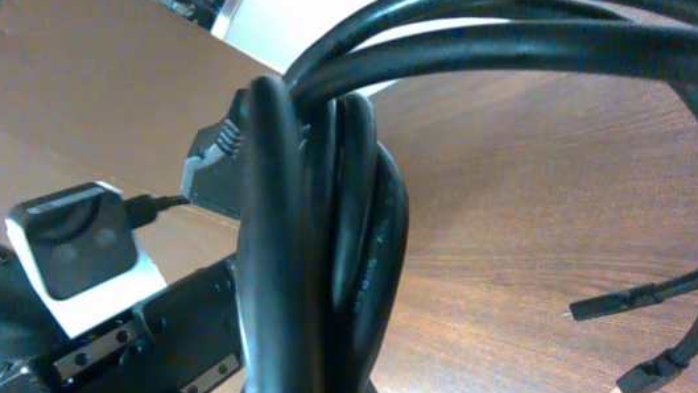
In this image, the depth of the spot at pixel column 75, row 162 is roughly 87 centimeters.
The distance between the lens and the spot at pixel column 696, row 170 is 39 centimeters.
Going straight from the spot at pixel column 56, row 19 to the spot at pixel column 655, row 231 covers 110 centimeters.
